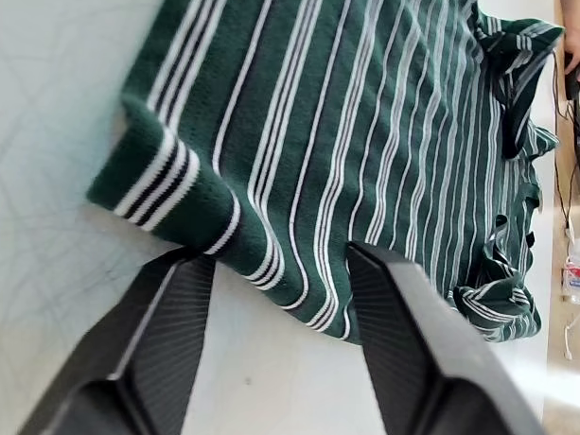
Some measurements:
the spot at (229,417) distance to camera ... 4.2 inches
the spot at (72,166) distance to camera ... 3.0 inches
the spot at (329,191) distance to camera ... 5.2 inches
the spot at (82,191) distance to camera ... 3.1 inches
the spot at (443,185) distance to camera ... 8.9 inches
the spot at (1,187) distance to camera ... 2.7 inches
